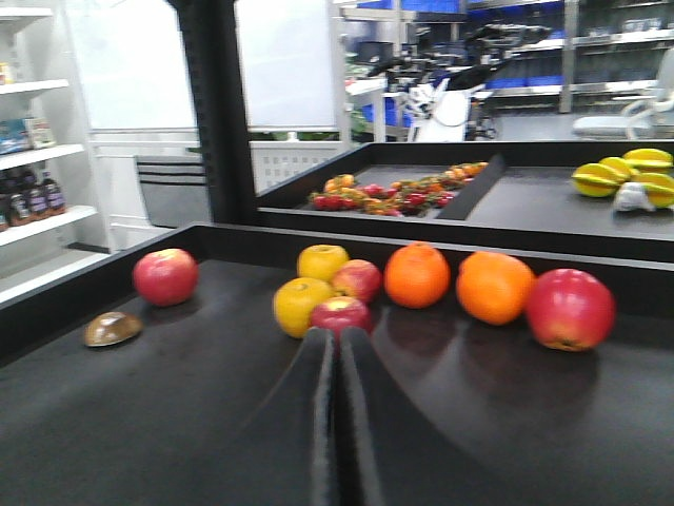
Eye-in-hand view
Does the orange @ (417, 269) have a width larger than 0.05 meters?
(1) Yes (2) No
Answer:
1
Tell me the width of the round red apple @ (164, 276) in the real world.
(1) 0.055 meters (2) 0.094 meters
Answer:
2
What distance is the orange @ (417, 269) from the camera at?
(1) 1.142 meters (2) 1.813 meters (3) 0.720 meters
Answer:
3
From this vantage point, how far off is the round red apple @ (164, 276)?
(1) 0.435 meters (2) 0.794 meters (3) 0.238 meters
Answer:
2
